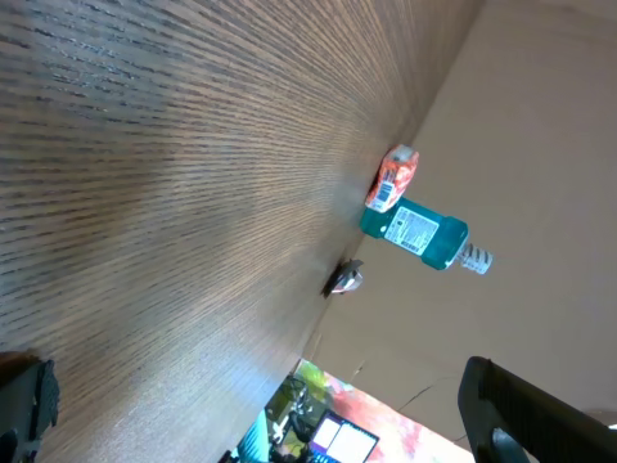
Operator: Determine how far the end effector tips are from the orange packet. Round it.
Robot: About 16 inches
